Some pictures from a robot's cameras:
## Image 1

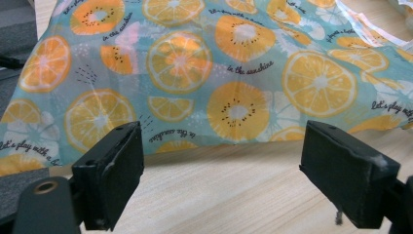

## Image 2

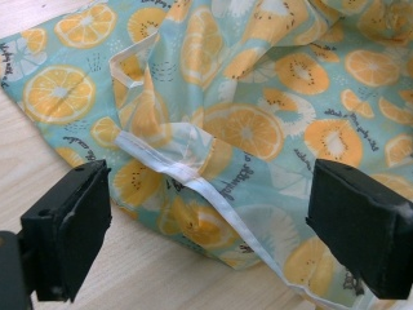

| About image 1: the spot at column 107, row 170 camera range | 6.6 cm |
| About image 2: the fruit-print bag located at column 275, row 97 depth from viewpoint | 23.1 cm |
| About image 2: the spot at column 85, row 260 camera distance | 7.5 cm |
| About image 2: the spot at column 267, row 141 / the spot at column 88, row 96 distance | 13.7 cm |
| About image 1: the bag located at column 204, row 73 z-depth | 16.9 cm |
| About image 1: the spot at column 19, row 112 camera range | 16.1 cm |
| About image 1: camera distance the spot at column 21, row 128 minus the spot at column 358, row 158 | 9.4 cm |
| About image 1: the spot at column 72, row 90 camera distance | 16.7 cm |
